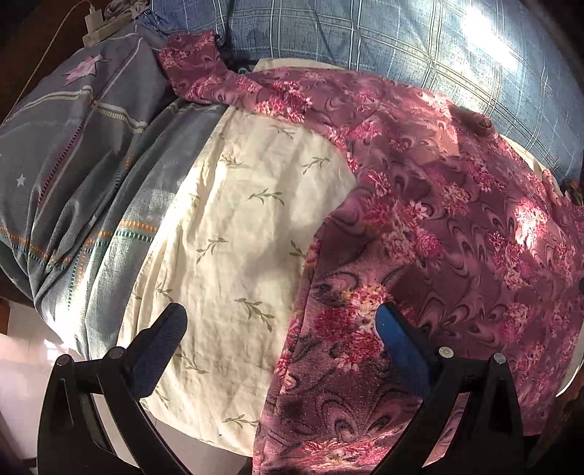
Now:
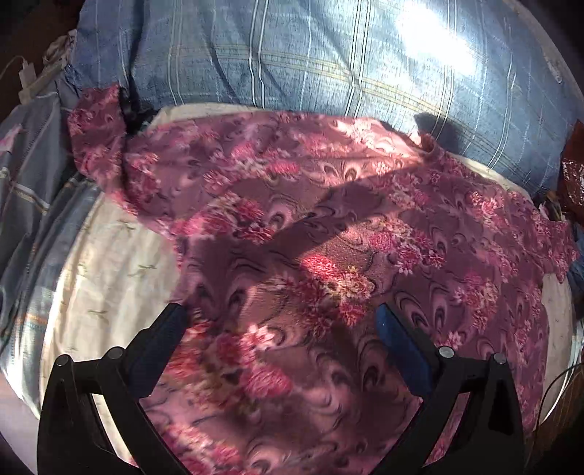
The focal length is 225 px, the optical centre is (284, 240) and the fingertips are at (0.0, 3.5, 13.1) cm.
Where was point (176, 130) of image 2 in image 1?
[295, 72]
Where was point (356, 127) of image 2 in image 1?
[436, 100]
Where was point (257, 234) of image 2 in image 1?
[397, 146]
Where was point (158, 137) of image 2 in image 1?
[281, 74]
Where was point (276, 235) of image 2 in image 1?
[408, 149]
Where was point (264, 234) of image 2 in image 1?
[401, 147]
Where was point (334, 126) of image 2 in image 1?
[419, 95]
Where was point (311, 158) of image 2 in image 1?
[411, 113]
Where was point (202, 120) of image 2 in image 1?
[315, 69]
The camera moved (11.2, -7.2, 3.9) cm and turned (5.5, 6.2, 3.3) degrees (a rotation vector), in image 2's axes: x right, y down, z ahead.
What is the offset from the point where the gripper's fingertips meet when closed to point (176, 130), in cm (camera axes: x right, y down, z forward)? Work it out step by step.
Same point in image 1: (295, 72)
Lens distortion: too large to triangulate
Depth by eye: about 22.5 cm
Right of the camera: about -13.2 cm
Down from the camera: about -13.3 cm
Offset = (right, down, depth) - fingertips = (-13.2, -13.3, 22.5) - (0.0, 3.5, 13.1) = (-13.2, -16.8, 9.4) cm
Is that point where the fingertips would close? no
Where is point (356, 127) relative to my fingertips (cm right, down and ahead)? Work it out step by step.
Same point in image 1: (436, 100)
Lens distortion: too large to triangulate
Depth by eye: about 24.3 cm
Right of the camera: about 8.9 cm
Down from the camera: about -14.0 cm
Offset = (right, down, depth) - fingertips = (8.9, -14.0, 24.3) - (0.0, 3.5, 13.1) = (8.9, -17.5, 11.2) cm
Is that point where the fingertips would close? no
